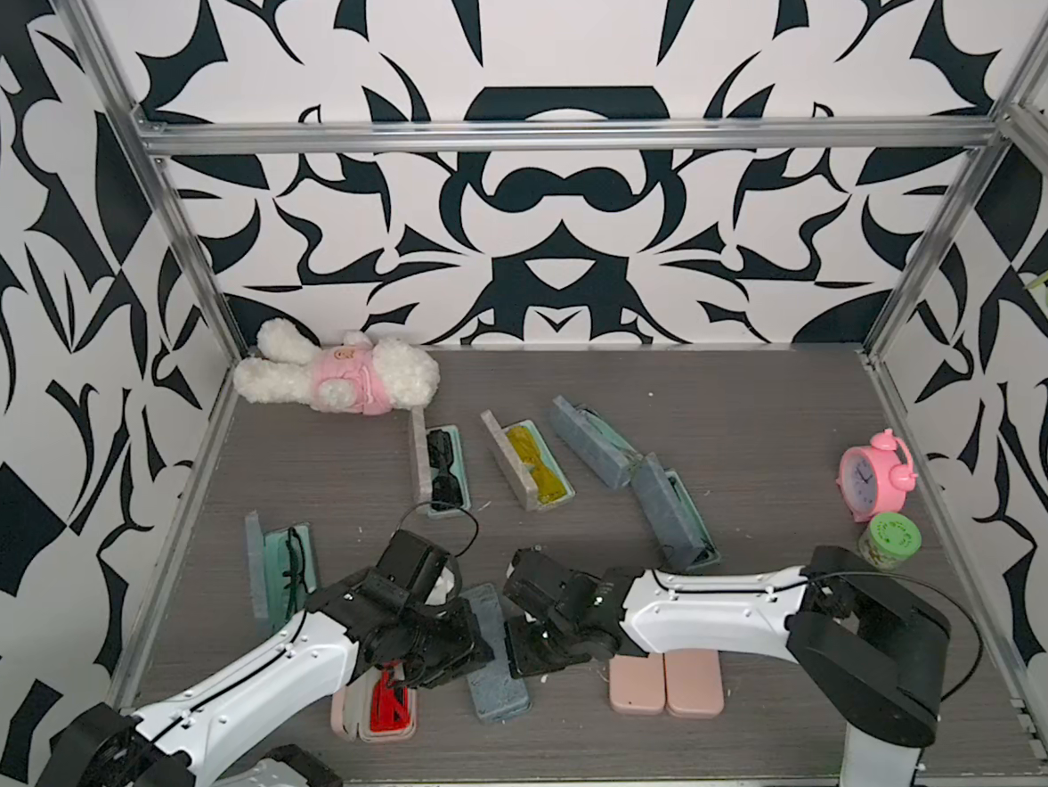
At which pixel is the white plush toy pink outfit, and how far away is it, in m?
(372, 378), 1.069 m
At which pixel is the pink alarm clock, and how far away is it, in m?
(874, 479), 0.944 m
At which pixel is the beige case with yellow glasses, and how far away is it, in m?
(531, 466), 1.050 m
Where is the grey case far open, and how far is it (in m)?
(616, 461), 0.981 m
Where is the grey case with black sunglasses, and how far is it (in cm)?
(441, 481), 103.0 cm
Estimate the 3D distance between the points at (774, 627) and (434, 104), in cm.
79.1
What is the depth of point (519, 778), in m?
0.785
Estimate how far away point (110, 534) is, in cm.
91.2
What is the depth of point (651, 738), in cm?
81.5
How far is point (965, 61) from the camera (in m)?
0.887
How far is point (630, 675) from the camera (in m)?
0.836
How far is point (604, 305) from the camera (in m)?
1.209
